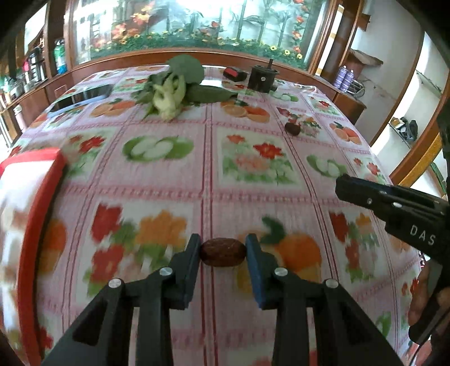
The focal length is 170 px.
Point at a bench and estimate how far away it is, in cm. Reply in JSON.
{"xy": [281, 197], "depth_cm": 17.2}
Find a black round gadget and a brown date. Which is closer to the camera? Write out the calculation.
Black round gadget: at (263, 78), depth ≈ 32.4 cm
Brown date: at (222, 252), depth ≈ 10.4 cm
Comparison: 10.4 < 32.4
Closer to the camera: brown date
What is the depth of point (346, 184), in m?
0.125
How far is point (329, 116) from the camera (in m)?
0.337
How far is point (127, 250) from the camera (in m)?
0.117
